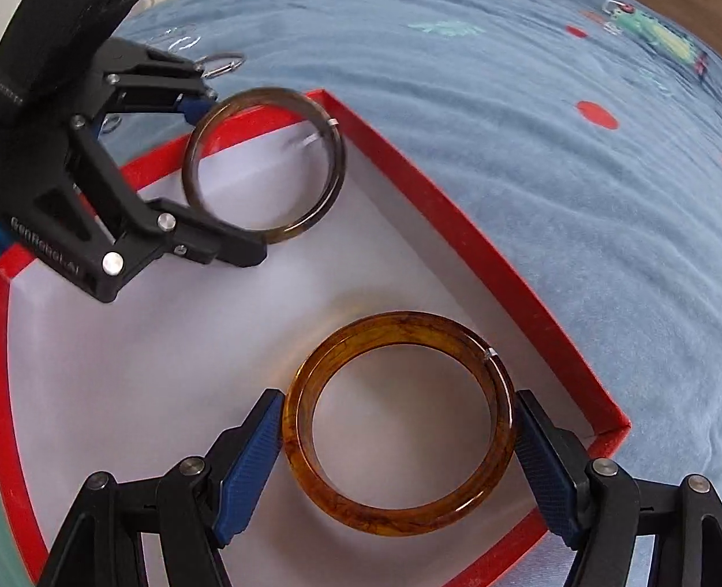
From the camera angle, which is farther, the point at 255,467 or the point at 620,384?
the point at 620,384

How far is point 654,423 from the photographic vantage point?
106mm

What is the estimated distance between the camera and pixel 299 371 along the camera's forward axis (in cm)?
11.8

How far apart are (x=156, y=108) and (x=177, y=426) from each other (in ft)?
0.495

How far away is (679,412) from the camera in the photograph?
10.7cm

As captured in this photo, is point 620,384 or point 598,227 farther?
point 598,227

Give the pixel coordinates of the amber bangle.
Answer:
(401, 427)

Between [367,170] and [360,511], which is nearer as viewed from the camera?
[360,511]

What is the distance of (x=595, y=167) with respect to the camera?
7.57 inches

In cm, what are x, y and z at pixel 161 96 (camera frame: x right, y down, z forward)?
(-10.3, -9.9, 13.9)

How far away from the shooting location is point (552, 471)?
6.8cm

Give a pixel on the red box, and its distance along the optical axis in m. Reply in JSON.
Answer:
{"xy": [481, 266], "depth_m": 0.120}

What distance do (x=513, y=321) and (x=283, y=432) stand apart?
8.5 cm

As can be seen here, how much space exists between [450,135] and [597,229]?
0.104 m

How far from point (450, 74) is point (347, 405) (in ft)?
0.867

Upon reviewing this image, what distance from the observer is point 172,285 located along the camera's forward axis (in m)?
0.147

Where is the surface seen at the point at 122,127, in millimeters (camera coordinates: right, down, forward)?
(-193, -130, 213)

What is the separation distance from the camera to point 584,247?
15.5 centimetres

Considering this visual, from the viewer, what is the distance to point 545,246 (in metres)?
0.155
